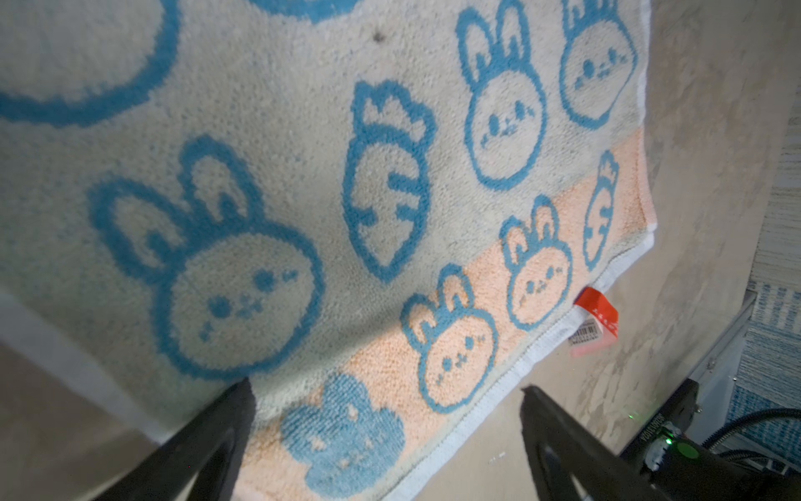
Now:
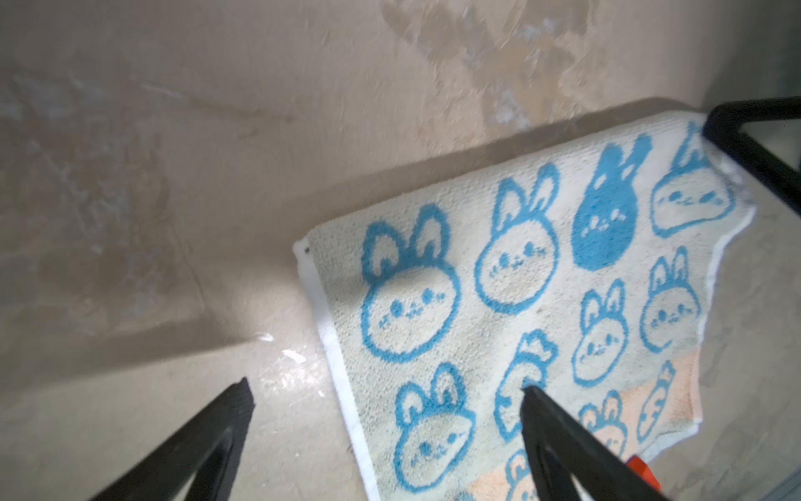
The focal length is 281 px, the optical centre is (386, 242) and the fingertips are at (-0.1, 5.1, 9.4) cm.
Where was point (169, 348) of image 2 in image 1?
out of view
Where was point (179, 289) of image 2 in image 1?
out of view
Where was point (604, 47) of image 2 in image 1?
out of view
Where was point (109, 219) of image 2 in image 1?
out of view
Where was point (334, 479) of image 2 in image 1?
out of view
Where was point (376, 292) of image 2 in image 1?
out of view
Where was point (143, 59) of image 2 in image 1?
out of view
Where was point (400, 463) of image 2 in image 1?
[173, 341]
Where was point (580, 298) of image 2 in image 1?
[451, 20]
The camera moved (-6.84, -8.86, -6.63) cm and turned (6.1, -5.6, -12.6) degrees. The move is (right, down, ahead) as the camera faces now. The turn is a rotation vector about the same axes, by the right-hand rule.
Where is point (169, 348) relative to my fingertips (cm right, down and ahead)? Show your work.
Match in image 1: out of view, so can't triangulate
Estimated depth ≈ 10.5 cm
Right of the camera ≈ -8.1 cm
Down from the camera ≈ 3.7 cm
Offset = (right, down, depth) − fingertips = (-8.1, 3.7, 10.5) − (-0.1, 5.1, 9.4) = (-8.0, -1.4, 1.1) cm
Would closing now pinch that exact spot? no
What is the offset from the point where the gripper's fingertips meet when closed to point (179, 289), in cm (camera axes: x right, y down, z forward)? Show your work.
Match in image 1: out of view, so can't triangulate
Estimated depth ≈ 10.1 cm
Right of the camera = (x − centre x) × depth ÷ focal length = (179 − 386) × 10.1 ÷ 281 = -7.4 cm
Down from the camera = (y − centre y) × depth ÷ focal length = (289 − 242) × 10.1 ÷ 281 = 1.7 cm
Offset = (right, down, depth) − fingertips = (-7.4, 1.7, 10.1) − (-0.1, 5.1, 9.4) = (-7.3, -3.4, 0.7) cm
Would closing now pinch that exact spot? no
